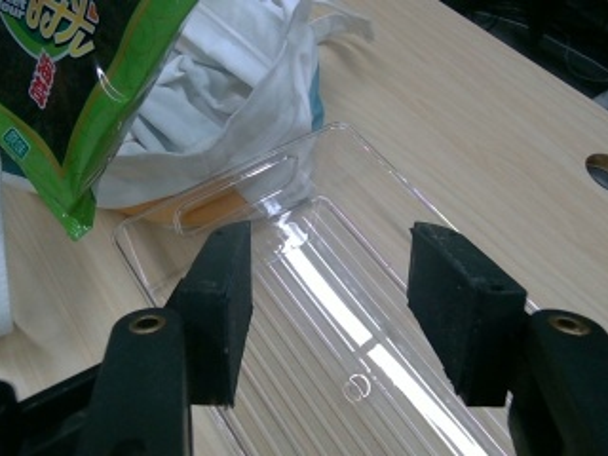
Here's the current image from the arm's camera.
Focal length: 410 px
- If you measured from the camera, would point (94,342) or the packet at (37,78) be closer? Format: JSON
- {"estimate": "packet at (37,78)"}
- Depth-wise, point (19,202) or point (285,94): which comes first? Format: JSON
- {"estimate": "point (285,94)"}
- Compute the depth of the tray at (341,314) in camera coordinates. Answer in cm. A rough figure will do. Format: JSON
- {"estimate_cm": 28}
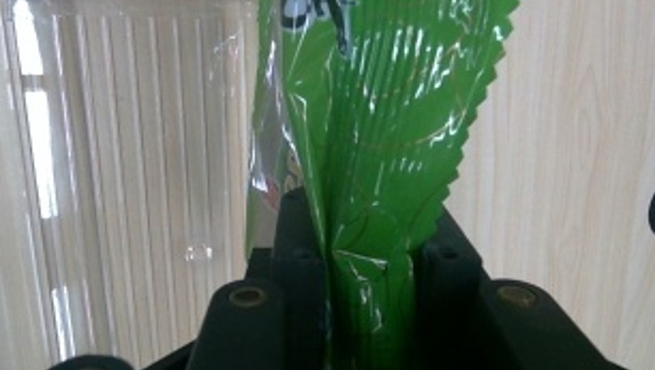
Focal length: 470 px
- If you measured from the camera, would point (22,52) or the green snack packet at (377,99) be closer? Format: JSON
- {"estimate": "green snack packet at (377,99)"}
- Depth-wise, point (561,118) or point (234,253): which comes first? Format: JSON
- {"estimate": "point (234,253)"}
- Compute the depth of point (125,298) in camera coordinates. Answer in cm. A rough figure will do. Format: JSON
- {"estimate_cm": 24}
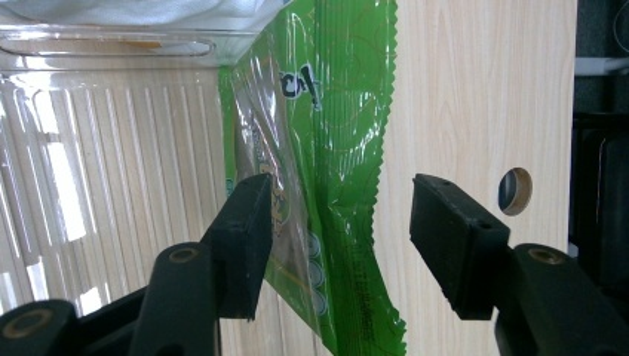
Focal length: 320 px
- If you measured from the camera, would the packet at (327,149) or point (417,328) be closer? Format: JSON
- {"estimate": "packet at (327,149)"}
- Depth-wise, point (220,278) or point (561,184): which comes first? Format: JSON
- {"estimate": "point (220,278)"}
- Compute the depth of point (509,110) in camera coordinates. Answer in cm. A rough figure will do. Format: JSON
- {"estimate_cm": 31}
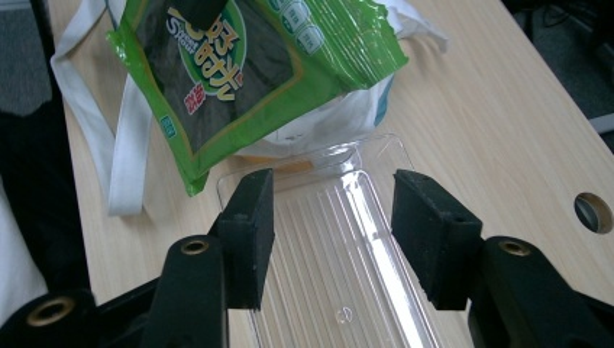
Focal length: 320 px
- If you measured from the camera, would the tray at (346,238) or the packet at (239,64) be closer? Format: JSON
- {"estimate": "packet"}
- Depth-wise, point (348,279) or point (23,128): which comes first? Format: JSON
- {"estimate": "point (348,279)"}
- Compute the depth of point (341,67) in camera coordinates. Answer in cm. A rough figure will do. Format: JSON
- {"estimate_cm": 11}
